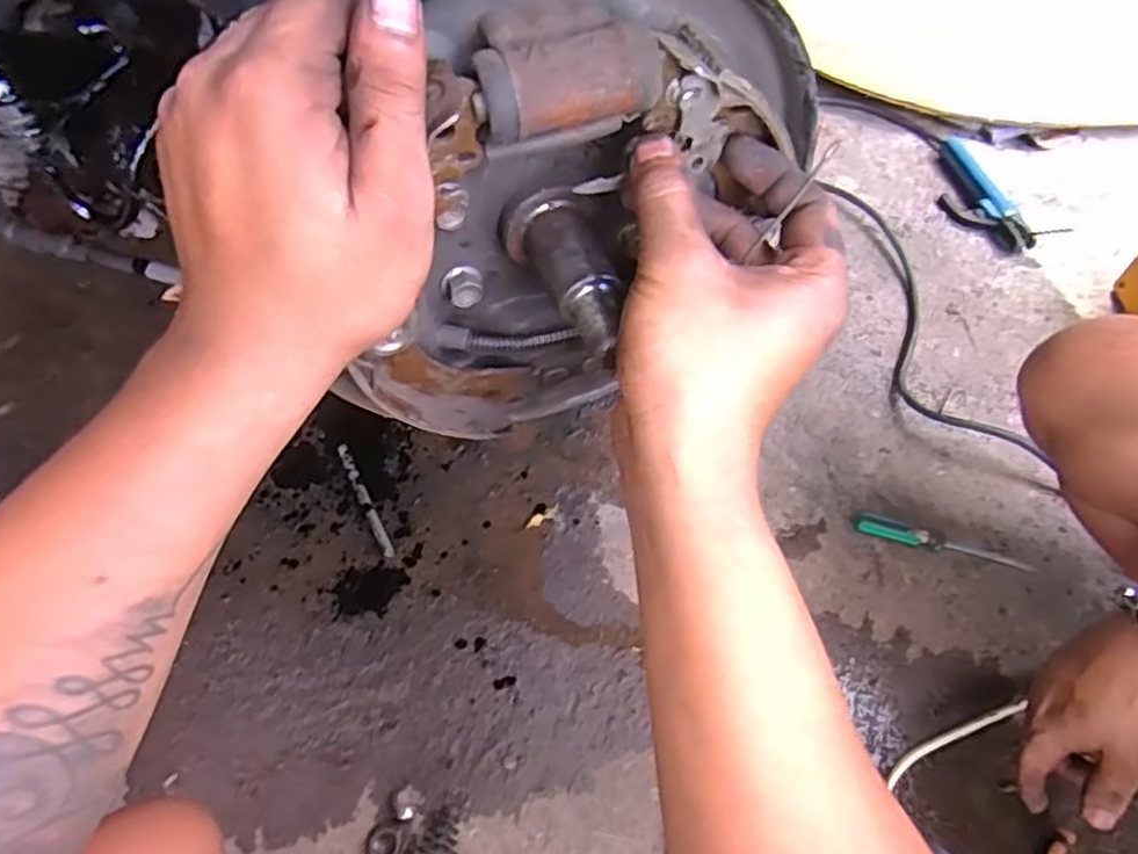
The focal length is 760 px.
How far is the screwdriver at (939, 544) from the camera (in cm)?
78.2
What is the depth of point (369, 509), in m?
0.79
